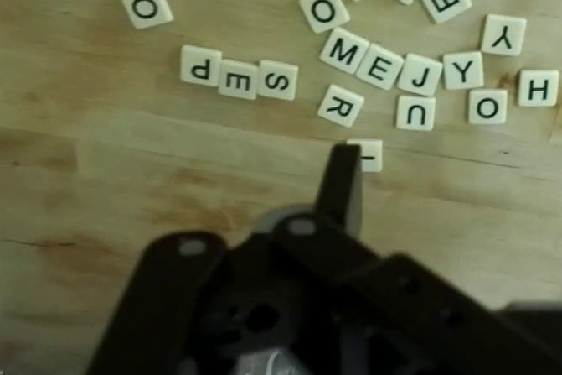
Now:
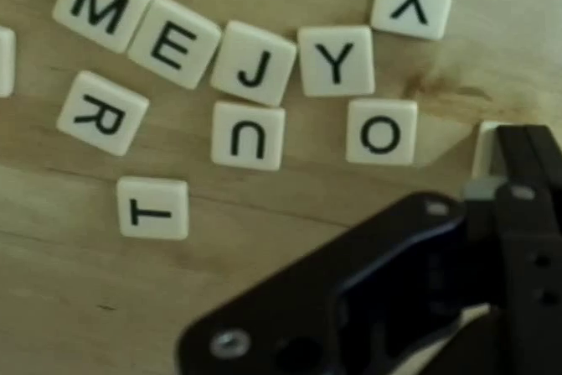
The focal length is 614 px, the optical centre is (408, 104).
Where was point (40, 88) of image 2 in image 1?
[310, 94]
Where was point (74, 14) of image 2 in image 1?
[330, 56]
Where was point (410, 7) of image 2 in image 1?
[502, 40]
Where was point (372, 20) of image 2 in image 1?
[482, 48]
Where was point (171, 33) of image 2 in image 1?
[378, 62]
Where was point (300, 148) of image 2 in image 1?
[443, 118]
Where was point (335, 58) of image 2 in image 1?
[462, 69]
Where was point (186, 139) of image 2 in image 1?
[383, 117]
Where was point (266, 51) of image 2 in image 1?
[427, 68]
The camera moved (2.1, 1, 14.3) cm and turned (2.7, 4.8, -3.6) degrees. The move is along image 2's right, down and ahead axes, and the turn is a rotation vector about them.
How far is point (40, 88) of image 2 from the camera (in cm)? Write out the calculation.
Same point in image 1: (310, 94)
Lens distortion: small
With the camera's turn undone = (310, 94) rotated by (-2.7, -4.8, 3.6) degrees = (256, 115)
Parallax in x = 256 - 40 = 216 px
Pixels from centre = 256 - 408 = -152 px
Depth = (focal length * move right - pixels from centre * move ahead) / parallax = (614 * 2.1 - (-152) * 14.3) / 216 = (1289.4 - (-2173.6)) / 216 = 3463 / 216 = 16.0 cm
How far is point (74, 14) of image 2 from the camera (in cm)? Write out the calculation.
Same point in image 1: (330, 56)
Lens distortion: small
With the camera's turn undone = (330, 56) rotated by (-2.7, -4.8, 3.6) degrees = (280, 78)
Parallax in x = 280 - 74 = 206 px
Pixels from centre = 280 - 408 = -128 px
Depth = (focal length * move right - pixels from centre * move ahead) / parallax = (614 * 2.1 - (-128) * 14.3) / 206 = (1289.4 - (-1830.4)) / 206 = 3119.8 / 206 = 15.1 cm
